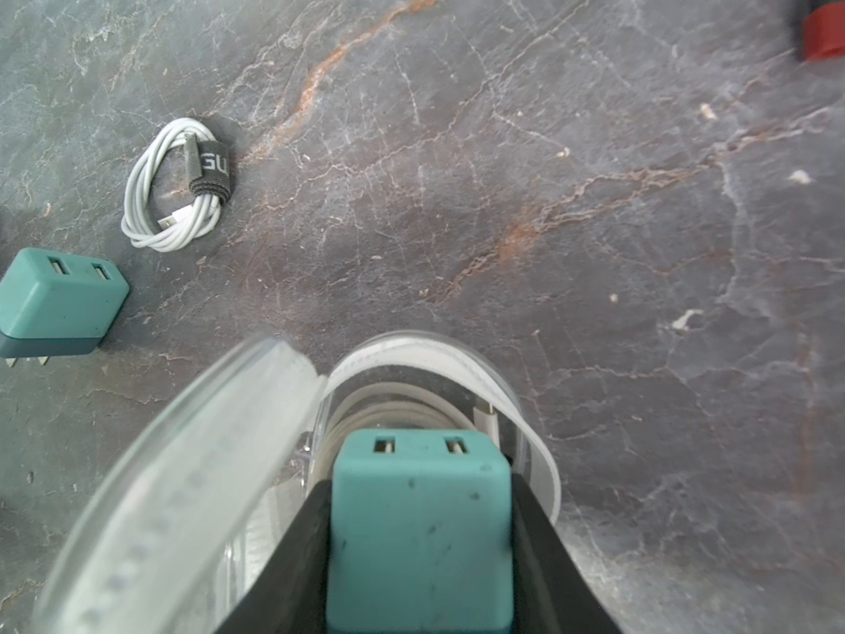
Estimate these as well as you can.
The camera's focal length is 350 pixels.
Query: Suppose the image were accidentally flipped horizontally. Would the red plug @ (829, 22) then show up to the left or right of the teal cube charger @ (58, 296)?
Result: Left.
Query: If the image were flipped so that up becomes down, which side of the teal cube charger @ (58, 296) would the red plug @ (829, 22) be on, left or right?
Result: Right.
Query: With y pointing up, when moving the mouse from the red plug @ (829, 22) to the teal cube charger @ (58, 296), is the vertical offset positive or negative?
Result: Negative.
